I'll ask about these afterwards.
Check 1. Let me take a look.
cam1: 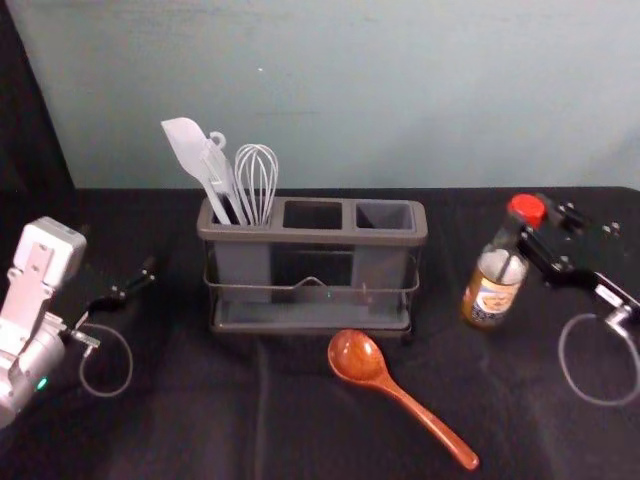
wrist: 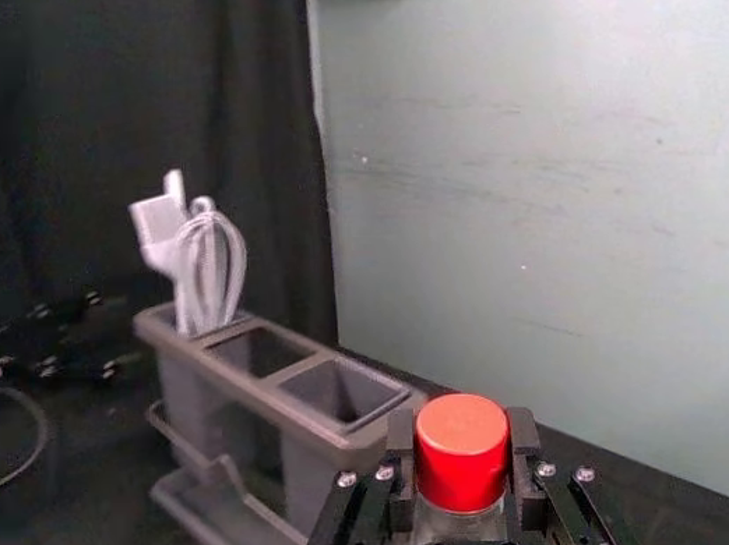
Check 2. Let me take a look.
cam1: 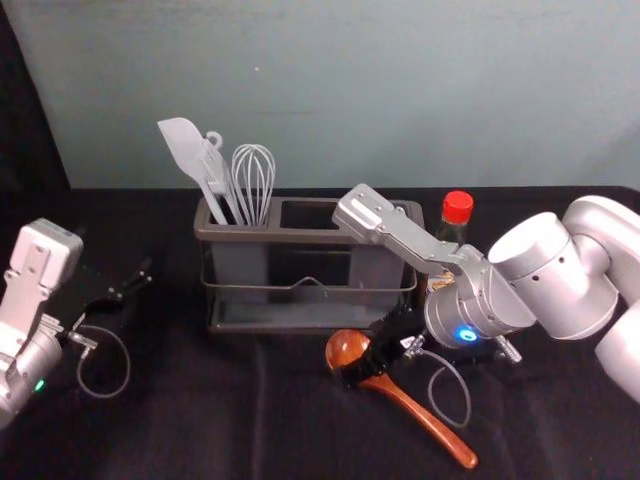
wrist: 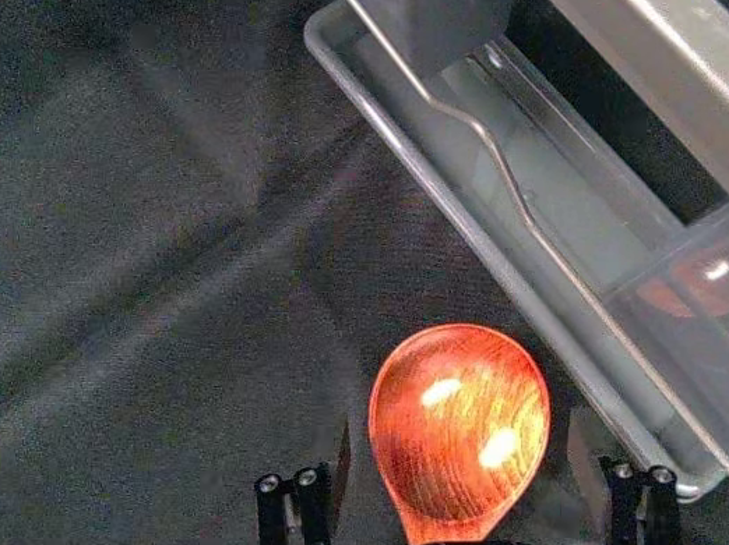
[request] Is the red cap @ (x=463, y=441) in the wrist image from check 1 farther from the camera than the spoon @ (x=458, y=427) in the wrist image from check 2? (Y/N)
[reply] N
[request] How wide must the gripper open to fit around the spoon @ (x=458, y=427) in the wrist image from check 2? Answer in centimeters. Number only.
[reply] 6.2
